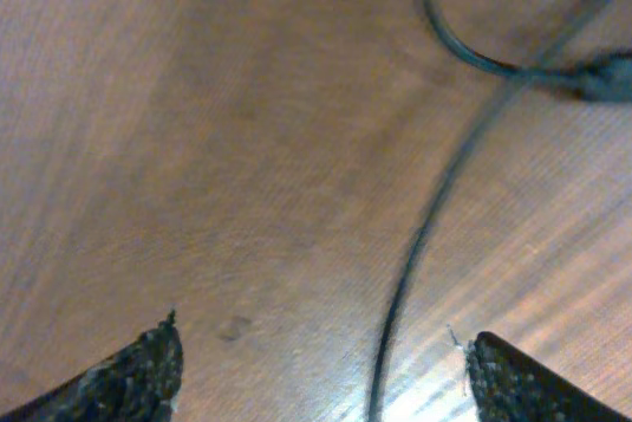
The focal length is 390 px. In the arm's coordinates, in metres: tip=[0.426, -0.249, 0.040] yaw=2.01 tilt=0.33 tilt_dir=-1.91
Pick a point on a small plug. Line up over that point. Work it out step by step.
Small plug: at (629, 77)
Going straight down, the gripper lands at: (361, 282)
Gap right in the image: about 0.072 m
Gap up in the image: about 0.068 m
Image right, in the arm's axes = (cos(yaw), sin(yaw)) = (cos(2.01), sin(2.01)) = (-0.425, 0.905)
Image up, in the arm's axes = (-sin(yaw), cos(yaw)) = (-0.905, -0.425)
Move = gap right * image right + gap up * image up = 0.072 * (-0.425, 0.905) + 0.068 * (-0.905, -0.425) = (-0.092, 0.036) m
New position = tip + move = (0.426, -0.249) + (-0.092, 0.036) = (0.334, -0.213) m
Distance to move = sqrt((-0.092)^2 + 0.036^2) = 0.099 m
Lined up before the move (within 0.02 m)? 0.099 >= 0.02, so no
